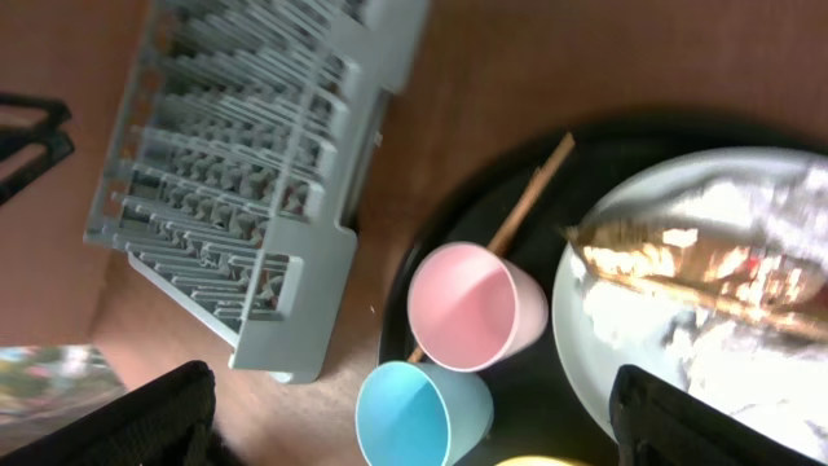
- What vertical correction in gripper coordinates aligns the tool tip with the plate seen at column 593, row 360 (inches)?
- down 5 in
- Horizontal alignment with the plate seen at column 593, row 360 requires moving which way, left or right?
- right
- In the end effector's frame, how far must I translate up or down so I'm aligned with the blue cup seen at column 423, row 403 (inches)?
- down 7 in
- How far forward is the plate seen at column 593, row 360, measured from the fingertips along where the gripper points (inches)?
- 6 in
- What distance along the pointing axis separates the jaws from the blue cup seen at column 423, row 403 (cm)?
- 17 cm
